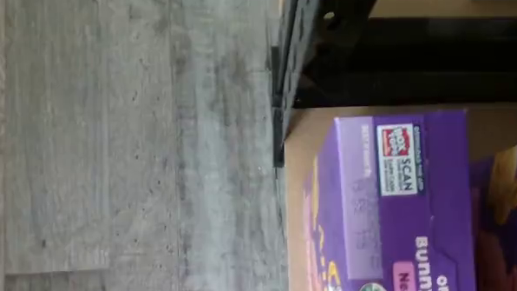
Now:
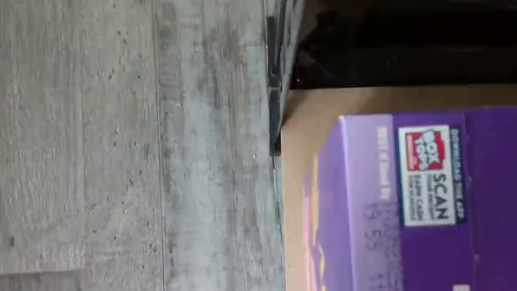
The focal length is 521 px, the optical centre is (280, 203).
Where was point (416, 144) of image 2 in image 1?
[389, 137]
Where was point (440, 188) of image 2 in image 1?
[406, 169]
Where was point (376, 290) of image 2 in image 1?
[361, 241]
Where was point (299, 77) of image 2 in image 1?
[300, 98]
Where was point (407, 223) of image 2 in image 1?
[383, 193]
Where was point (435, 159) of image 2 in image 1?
[403, 148]
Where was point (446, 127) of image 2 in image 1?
[410, 125]
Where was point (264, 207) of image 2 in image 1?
[268, 213]
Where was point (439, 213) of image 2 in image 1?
[406, 186]
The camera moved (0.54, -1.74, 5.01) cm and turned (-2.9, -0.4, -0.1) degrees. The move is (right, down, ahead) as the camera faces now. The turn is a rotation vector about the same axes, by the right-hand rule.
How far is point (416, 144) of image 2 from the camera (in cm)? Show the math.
Match in image 1: (389, 137)
Lens distortion: small
Without the rotation = (389, 137) rotated by (2.9, 0.4, 0.1) degrees = (394, 110)
Shift in y = 110 - 144 = -34 px
Pixels from centre = 110 - 203 = -93 px
Depth = (focal length × move down - pixels from centre × move ahead) / shift = (521 × (-1.74) - (-93) × 5.01) / (-34) = (-906.54 - (-465.93)) / (-34) = -440.61 / (-34) = 13.0 cm
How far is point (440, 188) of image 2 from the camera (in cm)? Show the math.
Match in image 1: (406, 169)
Lens distortion: small
Without the rotation = (406, 169) rotated by (2.9, 0.4, 0.1) degrees = (411, 143)
Shift in y = 143 - 188 = -45 px
Pixels from centre = 143 - 203 = -60 px
Depth = (focal length × move down - pixels from centre × move ahead) / shift = (521 × (-1.74) - (-60) × 5.01) / (-45) = (-906.54 - (-300.6)) / (-45) = -605.94 / (-45) = 13.5 cm
